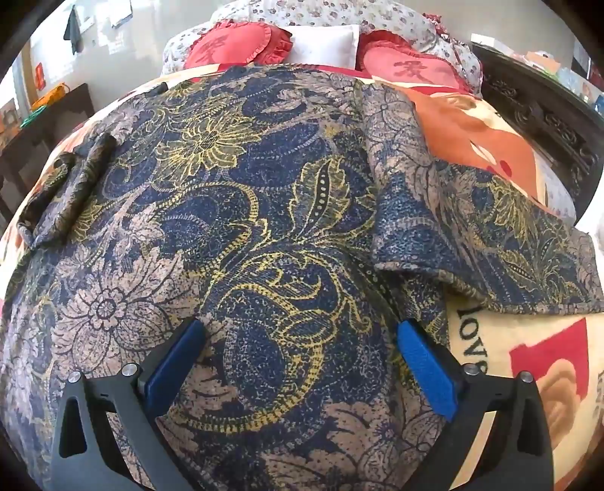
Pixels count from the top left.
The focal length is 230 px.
The distance from the camera to the point at [383, 418] is 7.4 centimetres.
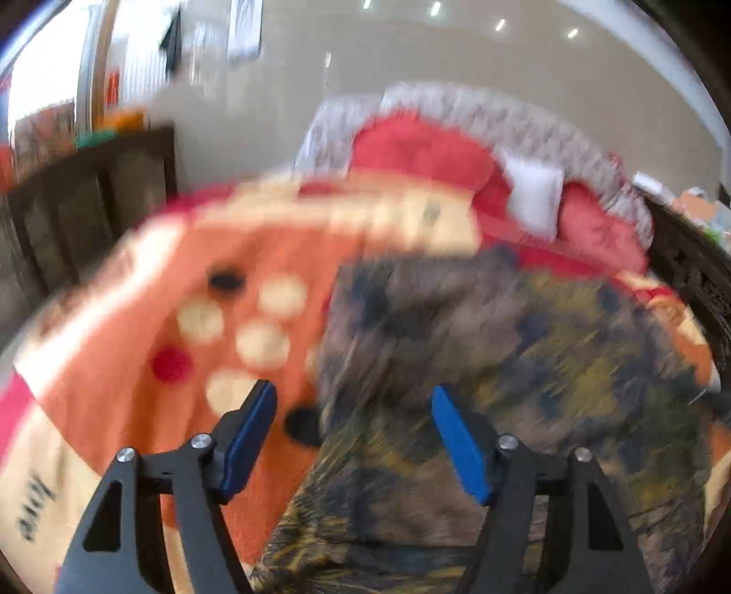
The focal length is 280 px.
The distance from the camera to the point at [126, 387] is 12.7 centimetres.
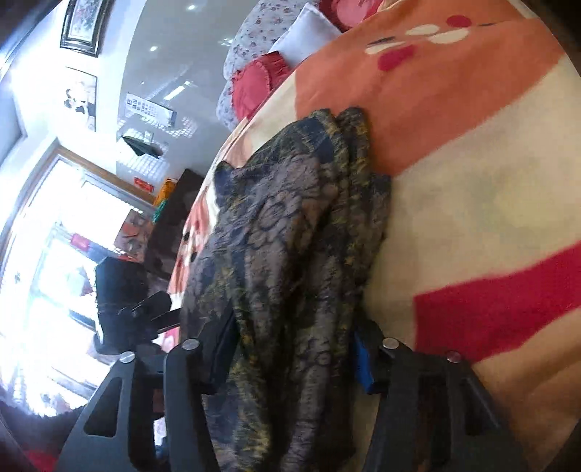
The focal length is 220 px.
The distance from the camera to the point at [332, 55] is 17.6 centimetres.
